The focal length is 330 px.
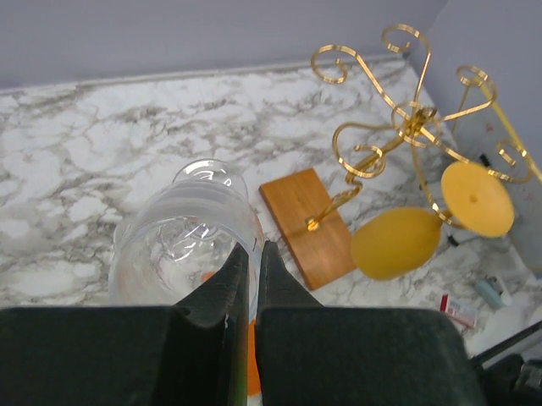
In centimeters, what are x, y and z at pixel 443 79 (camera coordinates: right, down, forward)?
(44.6, -33.8, 86.6)

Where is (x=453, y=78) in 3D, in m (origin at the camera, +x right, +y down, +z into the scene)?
(0.461, -0.331, 0.843)

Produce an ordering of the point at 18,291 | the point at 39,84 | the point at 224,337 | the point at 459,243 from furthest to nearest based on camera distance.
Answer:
1. the point at 459,243
2. the point at 39,84
3. the point at 18,291
4. the point at 224,337

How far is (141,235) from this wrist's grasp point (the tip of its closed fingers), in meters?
0.05

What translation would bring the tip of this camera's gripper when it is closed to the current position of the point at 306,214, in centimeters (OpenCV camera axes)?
(6.8, -0.5, 47.1)

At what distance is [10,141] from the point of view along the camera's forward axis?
55.7cm

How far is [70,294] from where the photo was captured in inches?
19.35

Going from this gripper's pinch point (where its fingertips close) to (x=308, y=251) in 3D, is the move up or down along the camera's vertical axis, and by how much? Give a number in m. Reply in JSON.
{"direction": "down", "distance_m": 0.061}

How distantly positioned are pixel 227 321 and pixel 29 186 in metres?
0.61

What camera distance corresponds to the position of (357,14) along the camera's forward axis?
0.74m

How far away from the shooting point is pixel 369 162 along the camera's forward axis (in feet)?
0.99

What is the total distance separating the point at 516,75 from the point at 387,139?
0.966 ft

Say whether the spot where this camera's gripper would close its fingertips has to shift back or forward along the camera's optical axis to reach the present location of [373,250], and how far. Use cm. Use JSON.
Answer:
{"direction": "forward", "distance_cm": 24.5}

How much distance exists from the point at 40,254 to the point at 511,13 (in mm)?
996

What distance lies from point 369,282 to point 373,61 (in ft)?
1.94

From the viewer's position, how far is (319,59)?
82.5 centimetres

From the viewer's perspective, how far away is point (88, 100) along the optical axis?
0.62 meters

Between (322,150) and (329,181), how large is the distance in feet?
0.24

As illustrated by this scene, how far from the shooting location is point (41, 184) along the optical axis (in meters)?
0.54

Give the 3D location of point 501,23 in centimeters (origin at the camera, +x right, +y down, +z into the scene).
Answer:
(49.2, -39.7, 70.9)

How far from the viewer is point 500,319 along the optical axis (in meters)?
0.66

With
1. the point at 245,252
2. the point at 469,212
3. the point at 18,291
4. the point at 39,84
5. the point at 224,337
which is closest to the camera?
the point at 224,337

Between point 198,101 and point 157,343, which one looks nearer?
point 157,343

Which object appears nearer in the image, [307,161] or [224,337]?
[224,337]

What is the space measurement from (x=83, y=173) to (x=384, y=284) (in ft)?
1.90

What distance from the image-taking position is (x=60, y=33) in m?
0.54
